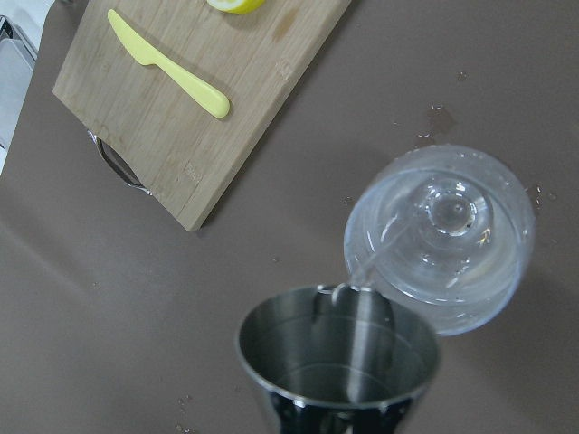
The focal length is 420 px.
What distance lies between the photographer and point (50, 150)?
1.711ft

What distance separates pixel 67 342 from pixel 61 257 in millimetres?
121

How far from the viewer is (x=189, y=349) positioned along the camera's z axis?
477 mm

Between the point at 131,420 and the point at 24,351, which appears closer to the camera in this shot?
the point at 131,420

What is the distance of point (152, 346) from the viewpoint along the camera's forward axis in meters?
0.502

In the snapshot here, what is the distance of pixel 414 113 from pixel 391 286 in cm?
18.6

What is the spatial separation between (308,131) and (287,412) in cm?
26.6

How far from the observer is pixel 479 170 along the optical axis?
155mm

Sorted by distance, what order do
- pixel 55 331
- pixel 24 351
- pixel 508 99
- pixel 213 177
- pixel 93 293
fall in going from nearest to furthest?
1. pixel 508 99
2. pixel 213 177
3. pixel 93 293
4. pixel 55 331
5. pixel 24 351

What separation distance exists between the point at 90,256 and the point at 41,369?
22.6 cm

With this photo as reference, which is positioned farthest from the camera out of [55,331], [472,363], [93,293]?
[55,331]

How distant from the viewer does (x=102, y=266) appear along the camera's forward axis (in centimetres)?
51.6

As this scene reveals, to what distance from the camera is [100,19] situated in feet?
1.411

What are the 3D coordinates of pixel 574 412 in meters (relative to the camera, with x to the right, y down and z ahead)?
(0.216, 0.147, 0.318)

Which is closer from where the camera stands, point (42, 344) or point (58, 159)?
point (58, 159)

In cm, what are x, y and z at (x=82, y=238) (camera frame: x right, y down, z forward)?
(-25.8, 2.3, 52.3)

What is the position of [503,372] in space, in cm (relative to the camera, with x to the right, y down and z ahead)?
(17.0, 12.3, 33.5)

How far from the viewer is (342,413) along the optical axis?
147 millimetres

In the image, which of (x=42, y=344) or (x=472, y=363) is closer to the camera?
(x=472, y=363)

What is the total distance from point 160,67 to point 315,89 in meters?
0.154

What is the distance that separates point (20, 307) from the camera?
60.6cm

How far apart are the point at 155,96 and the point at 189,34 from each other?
0.070 metres

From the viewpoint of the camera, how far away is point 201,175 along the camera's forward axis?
41.0cm
